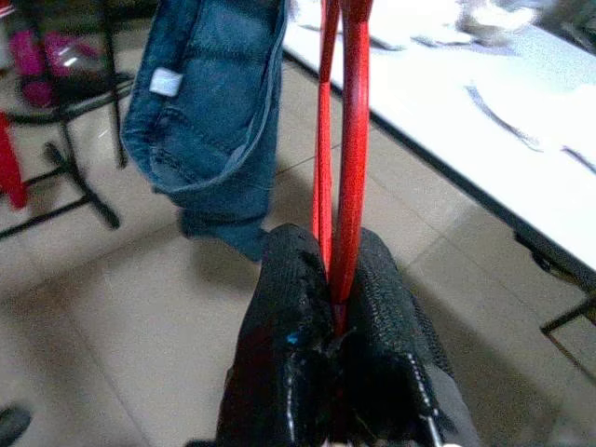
**In this picture, how far from the camera is pixel (198,169)? Answer in a sentence.**
The estimated depth of pixel (198,169) from the camera is 0.387 m.

**If you measured from the camera, would pixel (484,146) or pixel (93,362) be closer? Answer in a sentence.**
In this photo, of pixel (484,146) and pixel (93,362), the one closer to the camera is pixel (484,146).

**please estimate depth for pixel (495,182)
Tell me briefly.**
Pixel (495,182) appears at a camera distance of 0.396 m.

